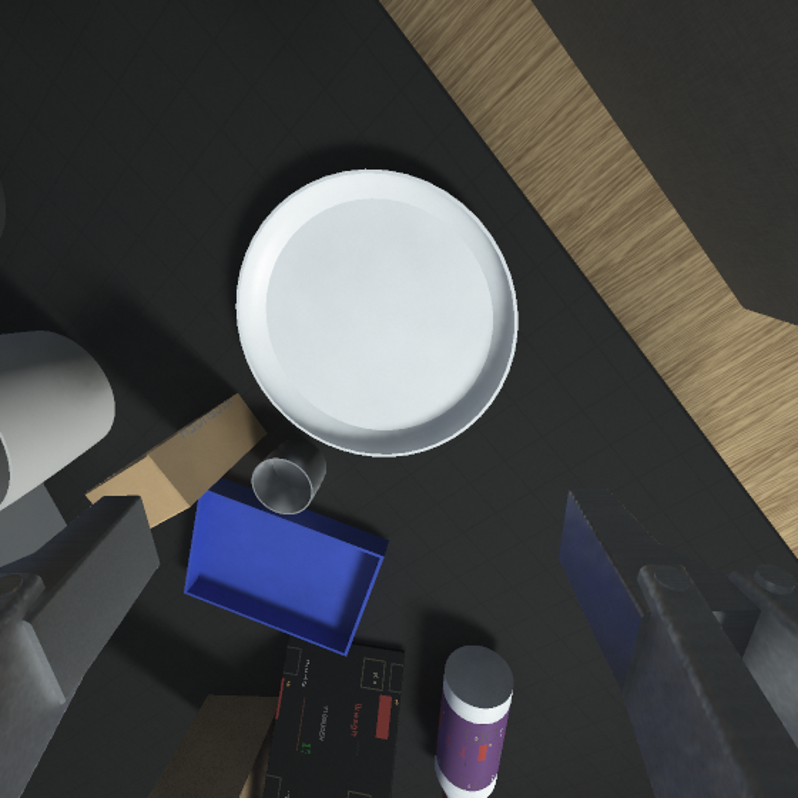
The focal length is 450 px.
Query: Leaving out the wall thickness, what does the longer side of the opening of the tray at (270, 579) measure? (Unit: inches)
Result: roughly 5.1 inches
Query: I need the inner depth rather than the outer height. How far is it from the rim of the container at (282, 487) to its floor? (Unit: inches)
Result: roughly 1.0 inches
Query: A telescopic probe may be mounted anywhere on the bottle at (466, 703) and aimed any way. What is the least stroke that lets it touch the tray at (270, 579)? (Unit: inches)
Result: roughly 2.7 inches
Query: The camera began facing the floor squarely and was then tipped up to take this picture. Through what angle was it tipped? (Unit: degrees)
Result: roughly 23 deg
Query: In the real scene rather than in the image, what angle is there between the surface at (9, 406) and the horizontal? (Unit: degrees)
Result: roughly 87 deg
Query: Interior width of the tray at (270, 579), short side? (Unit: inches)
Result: roughly 3.8 inches
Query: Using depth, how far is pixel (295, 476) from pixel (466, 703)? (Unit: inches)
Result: roughly 7.3 inches
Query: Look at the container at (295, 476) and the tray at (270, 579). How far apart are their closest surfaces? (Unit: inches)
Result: roughly 0.6 inches
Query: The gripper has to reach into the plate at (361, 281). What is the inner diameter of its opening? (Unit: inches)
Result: roughly 6.1 inches
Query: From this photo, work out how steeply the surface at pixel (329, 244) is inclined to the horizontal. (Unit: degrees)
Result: roughly 0 deg
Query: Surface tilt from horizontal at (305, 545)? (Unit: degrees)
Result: roughly 0 deg
